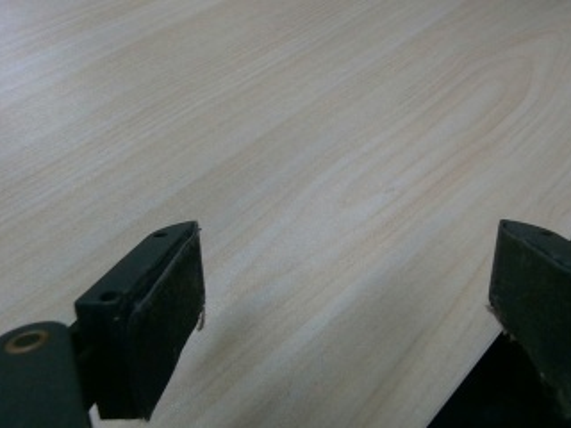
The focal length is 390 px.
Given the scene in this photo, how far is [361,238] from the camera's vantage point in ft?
0.440

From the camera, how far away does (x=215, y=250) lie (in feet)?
0.434

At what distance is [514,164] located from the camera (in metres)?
0.150

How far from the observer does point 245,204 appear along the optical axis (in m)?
0.141

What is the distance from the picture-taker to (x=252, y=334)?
4.67 inches

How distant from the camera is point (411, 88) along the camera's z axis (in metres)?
0.170

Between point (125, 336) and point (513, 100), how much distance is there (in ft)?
0.589

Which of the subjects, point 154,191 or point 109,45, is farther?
point 109,45

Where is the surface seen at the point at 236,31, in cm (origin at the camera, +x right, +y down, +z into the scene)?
(-2.3, -8.8, 18.8)

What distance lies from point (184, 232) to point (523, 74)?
0.177 m

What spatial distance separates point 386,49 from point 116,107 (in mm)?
124

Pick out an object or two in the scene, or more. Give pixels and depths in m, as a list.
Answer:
- table [297,134]: 0.157 m

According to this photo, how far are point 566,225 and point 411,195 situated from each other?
59mm

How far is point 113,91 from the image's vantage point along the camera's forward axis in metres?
0.168

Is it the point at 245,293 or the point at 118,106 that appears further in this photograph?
the point at 118,106

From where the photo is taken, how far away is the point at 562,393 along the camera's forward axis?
0.214 feet

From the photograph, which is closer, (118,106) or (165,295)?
(165,295)

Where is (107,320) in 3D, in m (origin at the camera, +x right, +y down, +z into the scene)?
(-0.028, 0.017, 0.064)
